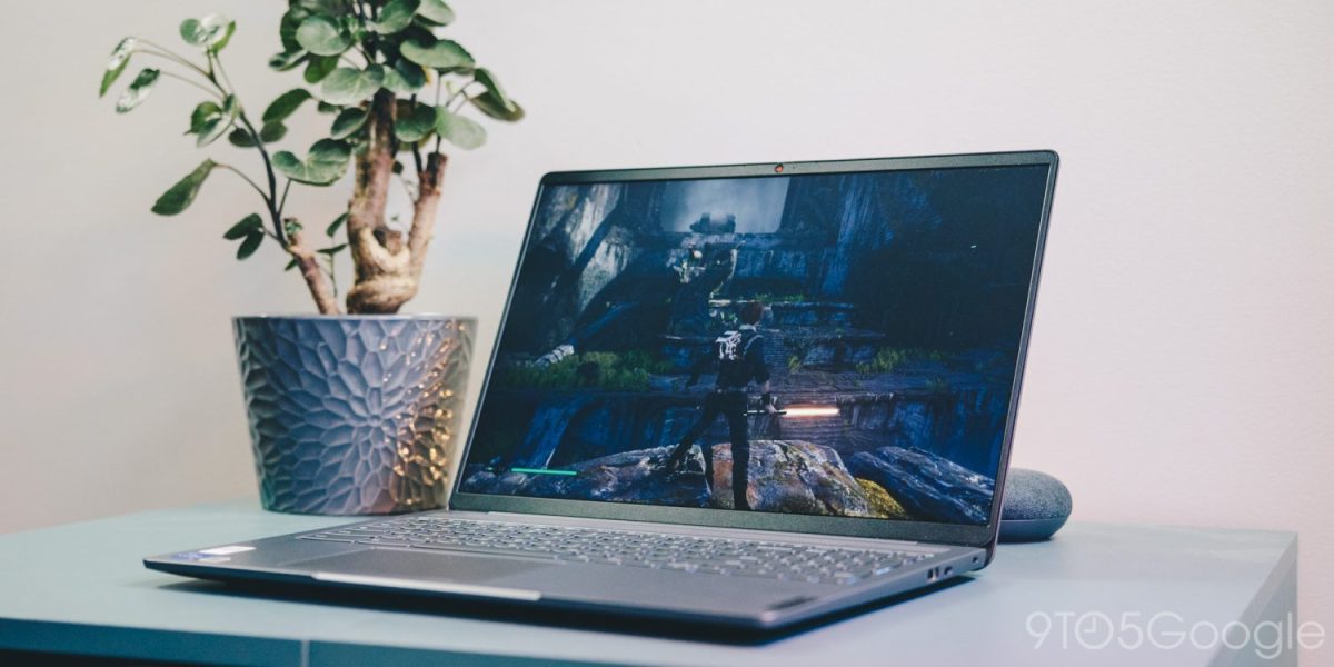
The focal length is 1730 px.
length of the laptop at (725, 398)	42.7 cm.
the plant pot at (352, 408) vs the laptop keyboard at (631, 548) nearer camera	The laptop keyboard.
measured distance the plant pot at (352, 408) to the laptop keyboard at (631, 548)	23.6 cm.
